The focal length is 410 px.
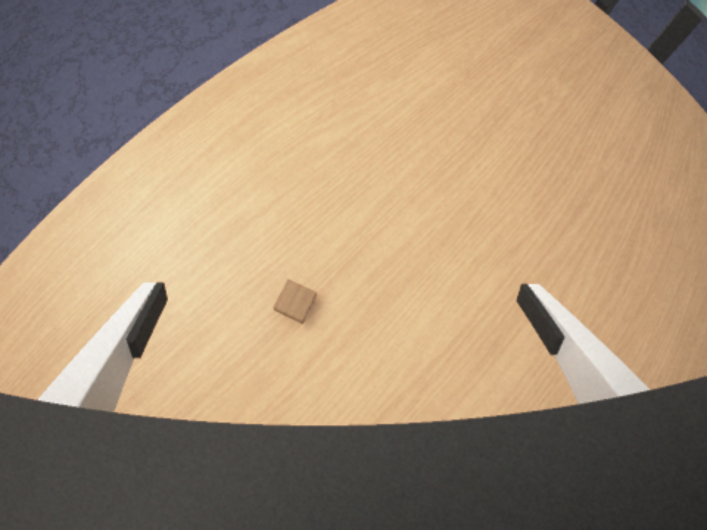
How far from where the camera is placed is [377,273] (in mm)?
378

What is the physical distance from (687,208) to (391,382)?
498 mm

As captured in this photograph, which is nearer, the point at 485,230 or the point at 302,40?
the point at 485,230

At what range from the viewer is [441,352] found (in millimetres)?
364

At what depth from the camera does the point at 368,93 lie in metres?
0.435

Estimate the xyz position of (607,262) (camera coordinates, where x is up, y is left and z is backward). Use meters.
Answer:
(0.002, -0.293, -0.411)

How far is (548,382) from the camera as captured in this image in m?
0.366

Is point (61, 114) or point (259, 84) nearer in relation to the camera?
point (259, 84)

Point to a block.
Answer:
(295, 301)

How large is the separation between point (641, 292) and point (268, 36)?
170.1cm

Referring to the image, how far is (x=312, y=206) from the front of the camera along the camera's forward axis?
389 mm

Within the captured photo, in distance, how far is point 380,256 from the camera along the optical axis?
38.3 centimetres

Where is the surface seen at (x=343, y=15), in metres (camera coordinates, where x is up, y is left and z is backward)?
(0.328, 0.006, -0.471)

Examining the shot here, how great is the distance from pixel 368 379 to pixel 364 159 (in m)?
0.216

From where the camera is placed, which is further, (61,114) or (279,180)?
(61,114)

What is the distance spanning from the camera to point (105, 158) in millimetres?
1333

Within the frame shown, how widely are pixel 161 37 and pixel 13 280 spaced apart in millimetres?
1674

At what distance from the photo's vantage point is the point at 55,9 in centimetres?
156.0
